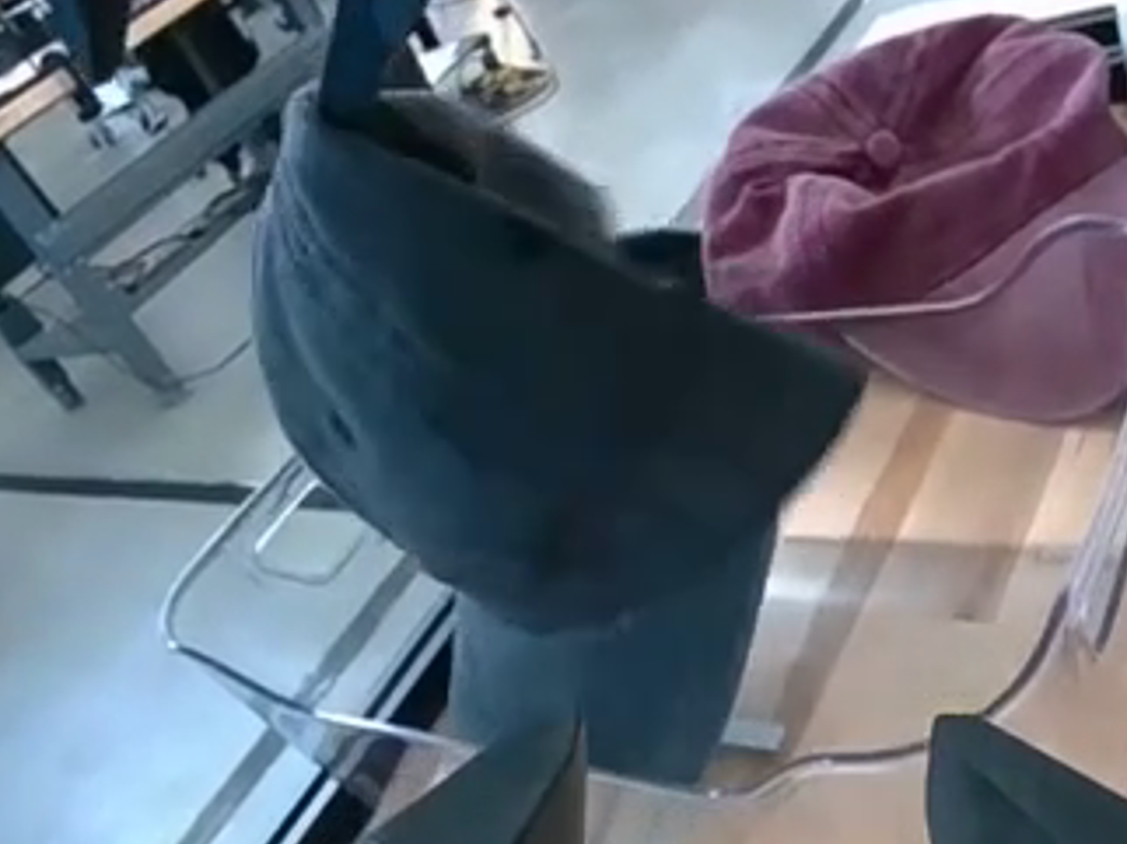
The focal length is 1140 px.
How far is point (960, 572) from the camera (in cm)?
36.3
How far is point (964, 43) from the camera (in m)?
0.49
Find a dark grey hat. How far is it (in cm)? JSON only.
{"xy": [516, 369], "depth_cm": 23.1}
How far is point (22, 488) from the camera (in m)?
3.09
